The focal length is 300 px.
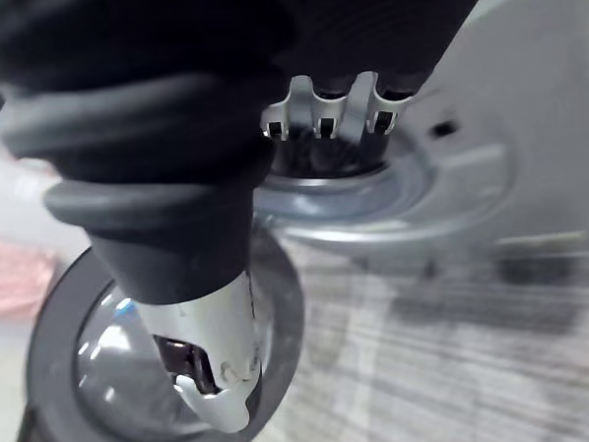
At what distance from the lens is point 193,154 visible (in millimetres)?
52

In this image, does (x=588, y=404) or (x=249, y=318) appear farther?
(x=588, y=404)

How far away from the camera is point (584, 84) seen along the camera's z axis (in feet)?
0.477

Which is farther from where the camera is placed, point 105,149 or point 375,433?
point 375,433

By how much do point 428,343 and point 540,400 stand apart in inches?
7.14

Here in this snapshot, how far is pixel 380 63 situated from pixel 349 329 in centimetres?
71.9

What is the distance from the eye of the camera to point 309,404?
0.713m

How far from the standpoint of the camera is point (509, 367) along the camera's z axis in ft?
1.614

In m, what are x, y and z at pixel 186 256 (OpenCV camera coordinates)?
(-0.022, 0.007, 0.060)

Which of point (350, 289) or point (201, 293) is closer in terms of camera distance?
point (201, 293)

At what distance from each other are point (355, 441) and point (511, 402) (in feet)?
1.035

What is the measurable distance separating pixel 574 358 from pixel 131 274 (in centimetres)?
63.3

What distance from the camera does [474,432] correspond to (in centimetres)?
48.9

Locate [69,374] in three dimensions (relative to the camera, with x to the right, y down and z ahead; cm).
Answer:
(-33.0, 22.6, 42.1)

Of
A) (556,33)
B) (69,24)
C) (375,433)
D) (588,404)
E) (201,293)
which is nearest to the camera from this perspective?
(69,24)

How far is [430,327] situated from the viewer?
1.951 feet

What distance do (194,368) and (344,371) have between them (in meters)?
0.706

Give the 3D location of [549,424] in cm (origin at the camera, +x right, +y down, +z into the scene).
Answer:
(38.5, 30.8, 43.2)

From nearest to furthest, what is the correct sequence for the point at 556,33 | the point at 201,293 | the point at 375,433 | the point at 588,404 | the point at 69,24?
the point at 69,24
the point at 201,293
the point at 556,33
the point at 588,404
the point at 375,433

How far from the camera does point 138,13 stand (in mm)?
38

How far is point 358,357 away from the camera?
67.4cm

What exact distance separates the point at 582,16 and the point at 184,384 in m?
0.190

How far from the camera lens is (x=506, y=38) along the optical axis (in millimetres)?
128
